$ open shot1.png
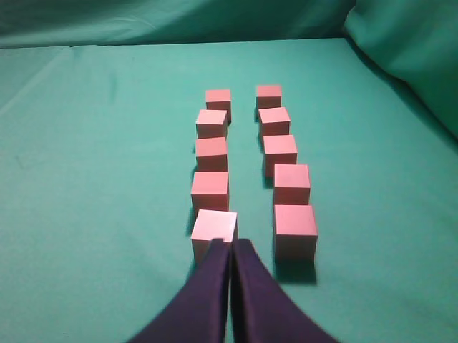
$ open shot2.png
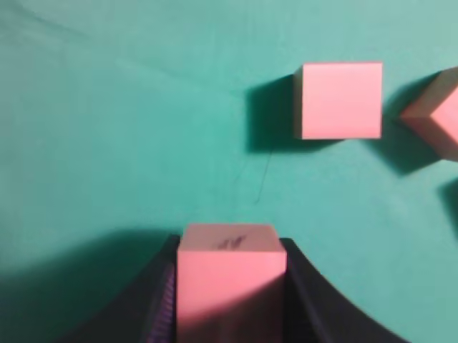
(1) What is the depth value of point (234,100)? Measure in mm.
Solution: 175 millimetres
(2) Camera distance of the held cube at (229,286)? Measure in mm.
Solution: 101 millimetres
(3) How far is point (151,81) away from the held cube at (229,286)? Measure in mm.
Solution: 115 millimetres
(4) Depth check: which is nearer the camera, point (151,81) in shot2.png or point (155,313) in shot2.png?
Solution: Point (155,313) in shot2.png
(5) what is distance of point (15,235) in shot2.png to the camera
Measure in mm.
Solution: 186 millimetres
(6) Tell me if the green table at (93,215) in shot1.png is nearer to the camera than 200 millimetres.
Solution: No
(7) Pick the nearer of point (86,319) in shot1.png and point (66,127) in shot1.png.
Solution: Point (86,319) in shot1.png
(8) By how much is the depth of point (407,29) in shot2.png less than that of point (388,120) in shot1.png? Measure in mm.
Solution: 227 millimetres
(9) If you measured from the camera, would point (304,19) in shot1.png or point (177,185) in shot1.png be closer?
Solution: Point (177,185) in shot1.png
